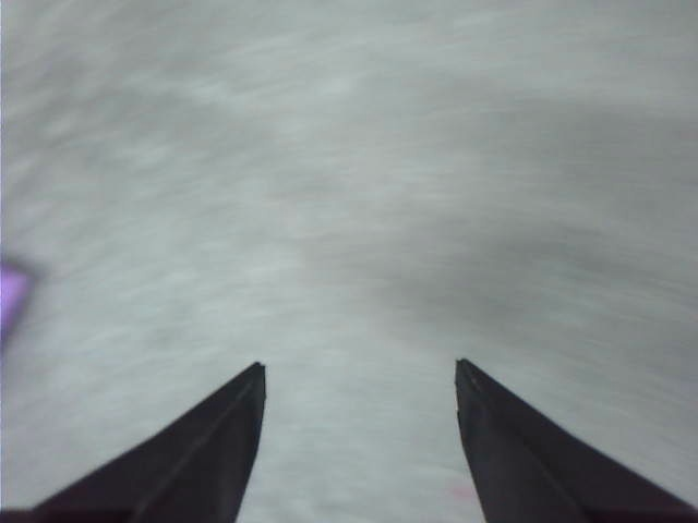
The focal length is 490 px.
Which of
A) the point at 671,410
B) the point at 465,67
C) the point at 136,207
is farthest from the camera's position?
the point at 136,207

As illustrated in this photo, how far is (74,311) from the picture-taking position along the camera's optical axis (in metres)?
0.31

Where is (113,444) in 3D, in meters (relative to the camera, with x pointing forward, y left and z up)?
(0.284, 0.140, -0.105)

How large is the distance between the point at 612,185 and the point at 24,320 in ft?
1.18

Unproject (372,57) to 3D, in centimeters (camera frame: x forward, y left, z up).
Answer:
(31.2, -0.9, 12.8)

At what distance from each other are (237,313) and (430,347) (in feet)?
0.37

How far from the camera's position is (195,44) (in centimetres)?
34.3

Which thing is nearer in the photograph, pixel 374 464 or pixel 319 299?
pixel 374 464

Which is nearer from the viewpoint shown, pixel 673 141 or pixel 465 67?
pixel 673 141

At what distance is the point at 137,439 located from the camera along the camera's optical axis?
28.2 cm

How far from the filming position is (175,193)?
31.7cm

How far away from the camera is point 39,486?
0.28 m

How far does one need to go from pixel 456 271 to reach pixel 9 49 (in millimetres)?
382

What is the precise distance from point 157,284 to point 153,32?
0.19 metres

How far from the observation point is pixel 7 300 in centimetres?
32.1

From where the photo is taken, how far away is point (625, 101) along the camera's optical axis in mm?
273

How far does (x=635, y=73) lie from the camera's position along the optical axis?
27.5cm

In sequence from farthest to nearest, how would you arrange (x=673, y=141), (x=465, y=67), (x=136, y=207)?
(x=136, y=207)
(x=465, y=67)
(x=673, y=141)

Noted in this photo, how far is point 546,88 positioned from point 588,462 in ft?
0.83

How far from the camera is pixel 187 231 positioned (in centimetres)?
30.9

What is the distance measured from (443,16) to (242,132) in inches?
5.72

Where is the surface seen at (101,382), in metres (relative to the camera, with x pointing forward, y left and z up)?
(0.294, 0.152, -0.073)

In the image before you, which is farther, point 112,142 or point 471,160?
point 112,142
